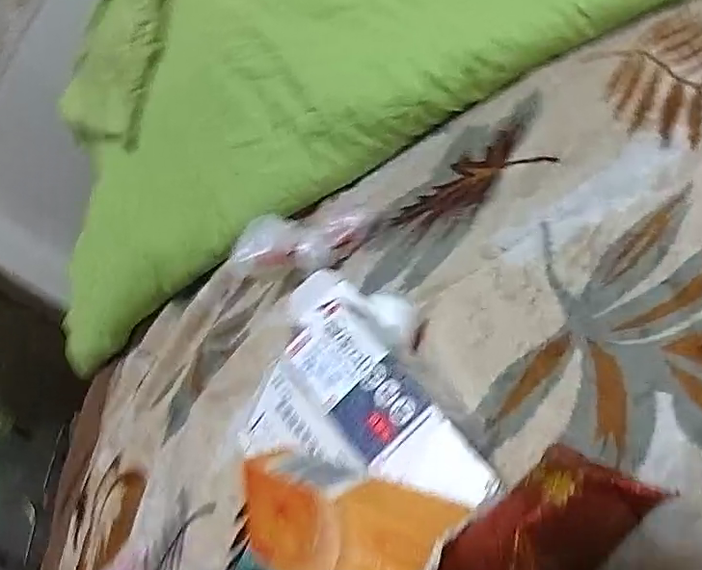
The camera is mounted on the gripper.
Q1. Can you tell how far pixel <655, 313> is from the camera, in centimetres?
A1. 20.1 centimetres

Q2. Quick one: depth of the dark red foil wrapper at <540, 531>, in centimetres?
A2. 15.3 centimetres

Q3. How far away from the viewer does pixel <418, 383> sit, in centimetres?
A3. 23.0 centimetres

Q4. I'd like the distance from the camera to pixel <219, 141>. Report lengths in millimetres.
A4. 551 millimetres

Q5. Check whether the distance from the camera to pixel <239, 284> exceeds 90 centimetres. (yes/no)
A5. no

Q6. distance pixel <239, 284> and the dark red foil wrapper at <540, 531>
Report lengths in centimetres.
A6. 42.3 centimetres

